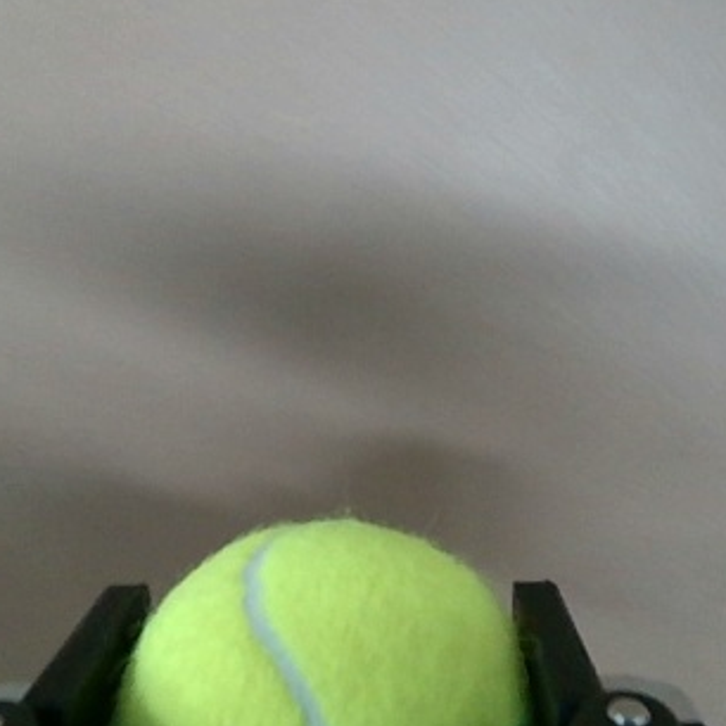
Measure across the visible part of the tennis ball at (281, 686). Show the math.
Actual span ~ 5.5 cm
Endpoints: (122, 686), (523, 686)
Apparent span = 523 - 122 = 401 px
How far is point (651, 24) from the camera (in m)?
0.23
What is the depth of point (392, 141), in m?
0.24
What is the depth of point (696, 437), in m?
0.24
